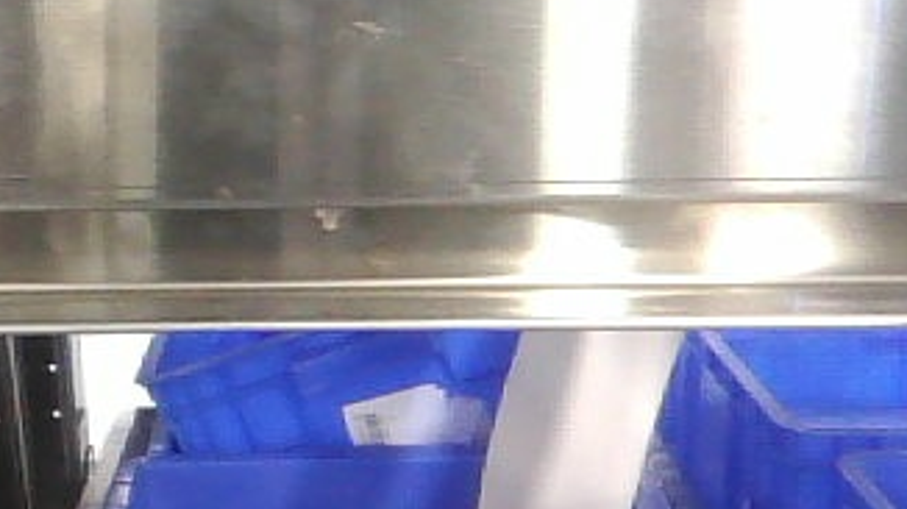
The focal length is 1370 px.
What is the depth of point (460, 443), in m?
0.965
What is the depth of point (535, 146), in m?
0.313
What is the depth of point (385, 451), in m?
0.969
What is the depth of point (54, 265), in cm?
35.2
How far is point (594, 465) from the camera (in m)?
0.879
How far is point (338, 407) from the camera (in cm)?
97.3
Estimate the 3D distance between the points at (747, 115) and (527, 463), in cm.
61.8
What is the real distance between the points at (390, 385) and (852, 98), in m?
0.662
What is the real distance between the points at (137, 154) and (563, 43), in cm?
10.0
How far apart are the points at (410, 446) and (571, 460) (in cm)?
12.9
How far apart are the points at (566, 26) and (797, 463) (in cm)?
78.9
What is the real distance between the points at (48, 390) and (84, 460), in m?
0.075
